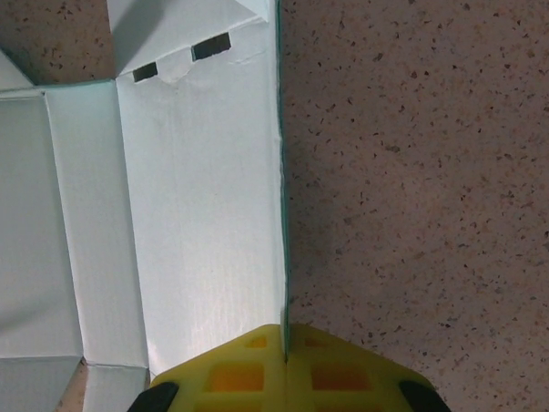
(1) How far is the surface at column 413, row 300 located from the surface at column 6, row 249?
Solution: 0.218 m
(2) How far is the surface at column 362, row 372 from me, looking through this camera?
Solution: 0.068 m
(3) The surface at column 502, row 347 is how far from the surface at column 362, row 372?
Solution: 0.177 m
(4) How far would I have to move to get from the surface at column 308, row 395 to the surface at column 230, row 108 in a straight line?
Solution: 0.099 m
(5) how far past the surface at column 308, row 395 is the surface at column 389, row 78, depth-wise
Solution: 0.122 m
(6) Need to know the nearer one: the surface at column 230, row 108 or the surface at column 502, row 347.
Solution: the surface at column 230, row 108
(7) How far is the surface at column 413, row 300 from where the picture was taken?
Solution: 0.194 m
